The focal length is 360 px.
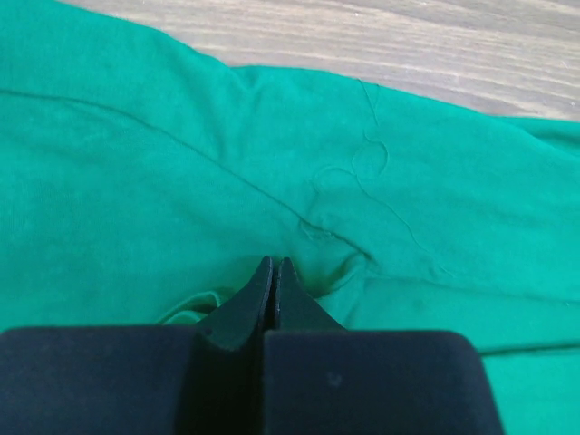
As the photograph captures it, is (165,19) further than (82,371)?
Yes

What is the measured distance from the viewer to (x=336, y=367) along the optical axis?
1.25 inches

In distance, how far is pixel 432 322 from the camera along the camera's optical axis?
0.587ft

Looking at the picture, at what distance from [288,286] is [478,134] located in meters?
0.135

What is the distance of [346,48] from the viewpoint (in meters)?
0.173

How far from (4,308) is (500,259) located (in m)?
0.232

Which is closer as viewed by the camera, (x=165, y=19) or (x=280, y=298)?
(x=280, y=298)

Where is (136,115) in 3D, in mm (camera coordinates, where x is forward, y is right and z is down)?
(156, -69, -47)

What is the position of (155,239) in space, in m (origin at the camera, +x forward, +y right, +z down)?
(0.158, -0.061, 0.008)

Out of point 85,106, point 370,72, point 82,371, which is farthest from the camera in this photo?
point 370,72

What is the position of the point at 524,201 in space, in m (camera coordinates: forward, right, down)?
(0.184, 0.122, -0.011)

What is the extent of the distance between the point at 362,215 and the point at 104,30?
0.143 metres

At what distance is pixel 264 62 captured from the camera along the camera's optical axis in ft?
0.546

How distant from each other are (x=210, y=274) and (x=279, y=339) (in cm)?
13.4

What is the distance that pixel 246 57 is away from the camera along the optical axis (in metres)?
0.165

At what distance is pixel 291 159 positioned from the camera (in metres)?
0.168

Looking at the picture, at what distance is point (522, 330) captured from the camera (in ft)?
0.617

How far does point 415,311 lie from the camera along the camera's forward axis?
17.7 cm

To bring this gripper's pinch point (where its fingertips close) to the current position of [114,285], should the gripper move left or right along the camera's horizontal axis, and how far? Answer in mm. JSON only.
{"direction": "left", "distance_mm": 72}

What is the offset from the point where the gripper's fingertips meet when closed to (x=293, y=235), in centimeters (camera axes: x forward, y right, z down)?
(2.0, 0.7, -1.2)

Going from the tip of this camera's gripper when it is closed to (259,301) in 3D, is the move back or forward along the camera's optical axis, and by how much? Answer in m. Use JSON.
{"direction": "back", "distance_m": 0.052}

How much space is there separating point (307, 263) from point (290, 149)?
0.179 feet

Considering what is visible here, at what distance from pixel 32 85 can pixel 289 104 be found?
111mm

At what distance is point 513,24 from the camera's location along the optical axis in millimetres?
187

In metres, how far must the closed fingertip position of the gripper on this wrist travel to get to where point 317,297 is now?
0.032

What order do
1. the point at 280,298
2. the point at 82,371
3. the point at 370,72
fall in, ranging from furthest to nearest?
1. the point at 370,72
2. the point at 280,298
3. the point at 82,371
